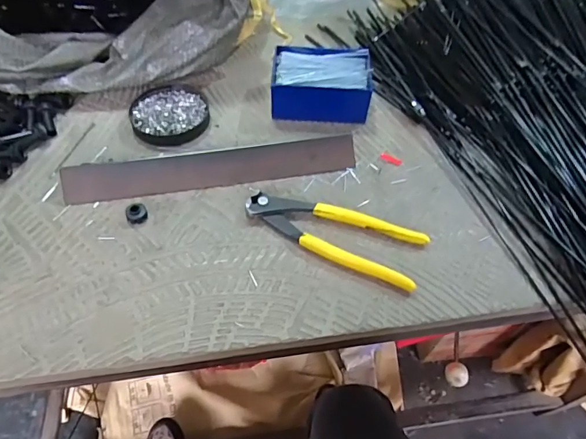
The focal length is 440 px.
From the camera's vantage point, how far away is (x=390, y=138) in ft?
1.599

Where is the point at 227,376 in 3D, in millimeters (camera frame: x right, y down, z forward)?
(-147, 355, 984)

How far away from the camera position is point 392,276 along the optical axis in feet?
1.204

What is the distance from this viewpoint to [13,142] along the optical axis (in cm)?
44.7

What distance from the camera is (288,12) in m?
0.657

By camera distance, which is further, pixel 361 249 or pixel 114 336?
pixel 361 249

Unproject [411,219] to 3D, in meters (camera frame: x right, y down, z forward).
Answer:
(0.113, 0.000, 0.417)

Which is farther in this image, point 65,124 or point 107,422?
point 107,422

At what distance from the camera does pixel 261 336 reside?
0.341 metres

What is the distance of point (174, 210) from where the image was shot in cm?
41.4

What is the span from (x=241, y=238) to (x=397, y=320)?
15.2 cm

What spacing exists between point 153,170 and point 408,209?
0.824ft

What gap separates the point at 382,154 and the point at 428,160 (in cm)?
4.9

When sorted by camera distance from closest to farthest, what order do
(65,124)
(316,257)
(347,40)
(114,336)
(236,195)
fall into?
(114,336), (316,257), (236,195), (65,124), (347,40)

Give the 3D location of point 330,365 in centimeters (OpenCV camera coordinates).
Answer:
(9.0, 35.4, 105.4)

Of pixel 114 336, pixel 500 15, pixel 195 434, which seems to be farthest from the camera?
pixel 195 434

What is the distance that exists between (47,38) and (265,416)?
82.7 centimetres

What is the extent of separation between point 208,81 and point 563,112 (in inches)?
15.65

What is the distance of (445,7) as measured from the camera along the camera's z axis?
1.889 feet

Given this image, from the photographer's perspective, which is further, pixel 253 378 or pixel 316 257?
pixel 253 378

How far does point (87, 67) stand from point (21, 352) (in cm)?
31.1

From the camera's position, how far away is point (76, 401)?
3.487 feet

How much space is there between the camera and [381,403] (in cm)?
53.9
